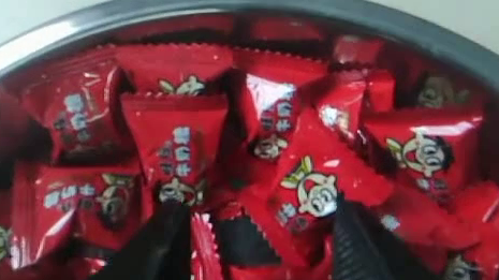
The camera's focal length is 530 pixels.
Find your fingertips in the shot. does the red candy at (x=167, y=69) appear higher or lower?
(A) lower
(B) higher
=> B
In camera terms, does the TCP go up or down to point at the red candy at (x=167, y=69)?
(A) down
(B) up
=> B
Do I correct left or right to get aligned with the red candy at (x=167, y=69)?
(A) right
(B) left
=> B
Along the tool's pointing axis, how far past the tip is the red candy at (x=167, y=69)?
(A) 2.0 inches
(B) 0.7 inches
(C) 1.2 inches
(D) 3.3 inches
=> C
